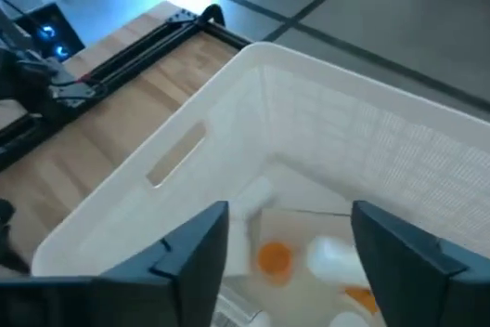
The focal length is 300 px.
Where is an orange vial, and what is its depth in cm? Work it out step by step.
Location: (273, 257)
Edge pixels: (275, 241), (275, 282)
Apparent size = 282 - 241 = 41 px
Real size ≈ 5.4 cm
Depth = focal length · real size / apparent size = 300 · 5.4 / 41 = 39.5 cm
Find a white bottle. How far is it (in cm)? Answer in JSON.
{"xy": [331, 255], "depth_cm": 36.4}
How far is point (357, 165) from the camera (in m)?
0.38
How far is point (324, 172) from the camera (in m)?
0.44
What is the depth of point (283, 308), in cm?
38.2
